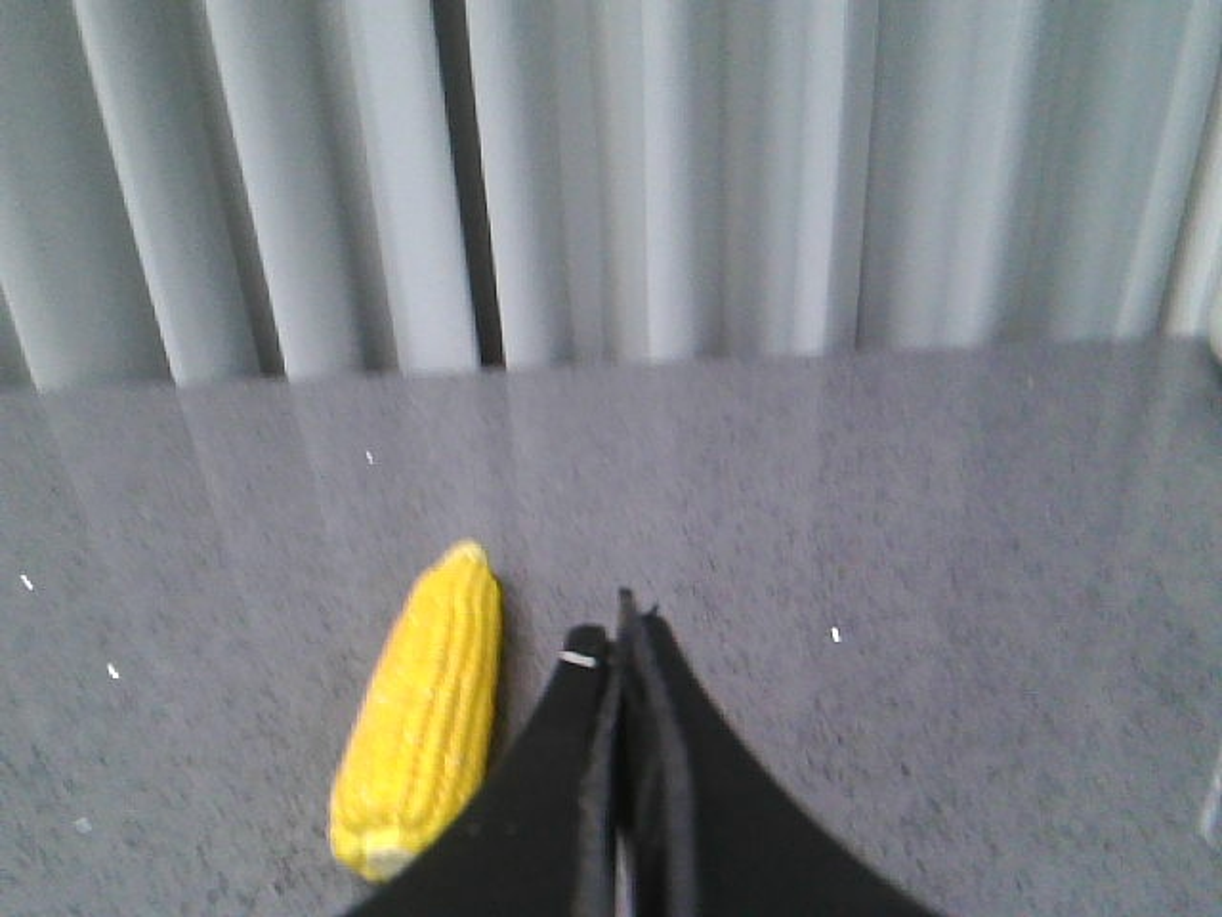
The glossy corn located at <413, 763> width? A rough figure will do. Around 0.05 m
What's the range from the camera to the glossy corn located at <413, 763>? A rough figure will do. Around 0.33 m
